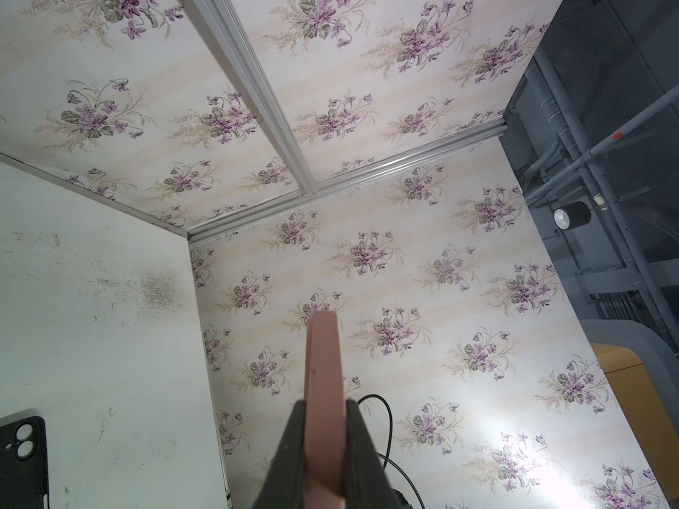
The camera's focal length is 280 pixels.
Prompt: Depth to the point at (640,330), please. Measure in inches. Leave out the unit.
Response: 78.1

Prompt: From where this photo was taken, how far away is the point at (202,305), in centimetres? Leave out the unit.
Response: 84.9

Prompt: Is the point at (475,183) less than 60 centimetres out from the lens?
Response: Nope.

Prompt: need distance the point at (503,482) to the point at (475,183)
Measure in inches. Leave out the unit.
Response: 27.9

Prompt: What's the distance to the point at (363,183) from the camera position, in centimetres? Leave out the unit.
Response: 85.4

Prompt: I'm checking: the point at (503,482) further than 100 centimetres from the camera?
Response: Nope.

